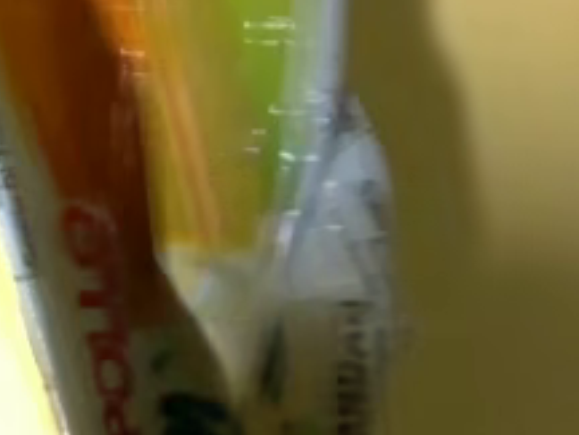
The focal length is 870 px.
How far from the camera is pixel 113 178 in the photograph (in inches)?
3.06

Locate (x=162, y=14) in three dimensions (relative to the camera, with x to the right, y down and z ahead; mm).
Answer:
(-12, -18, 79)

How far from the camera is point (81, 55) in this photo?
0.08 m

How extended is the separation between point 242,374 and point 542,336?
4.2cm

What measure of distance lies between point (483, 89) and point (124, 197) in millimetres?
45

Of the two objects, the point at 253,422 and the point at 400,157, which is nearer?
the point at 253,422

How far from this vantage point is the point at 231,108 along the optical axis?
8.0 centimetres

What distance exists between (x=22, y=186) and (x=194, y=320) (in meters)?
0.02

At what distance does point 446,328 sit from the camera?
104 mm

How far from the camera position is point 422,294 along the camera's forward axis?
103mm

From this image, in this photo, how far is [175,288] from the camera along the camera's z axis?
0.08 m

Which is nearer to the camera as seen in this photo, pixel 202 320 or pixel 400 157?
pixel 202 320

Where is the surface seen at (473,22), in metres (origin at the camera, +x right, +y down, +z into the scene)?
(0.020, -0.021, 0.100)

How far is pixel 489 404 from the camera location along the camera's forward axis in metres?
0.10

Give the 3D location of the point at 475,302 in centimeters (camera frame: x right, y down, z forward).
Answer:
(2.1, 1.0, 10.4)

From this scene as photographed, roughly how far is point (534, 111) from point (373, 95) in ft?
0.06

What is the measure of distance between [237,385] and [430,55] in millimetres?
44

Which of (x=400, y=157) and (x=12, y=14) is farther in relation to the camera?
(x=400, y=157)

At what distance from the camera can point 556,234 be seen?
4.08 inches

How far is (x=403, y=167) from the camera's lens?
4.00 inches

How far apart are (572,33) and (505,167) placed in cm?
1.6
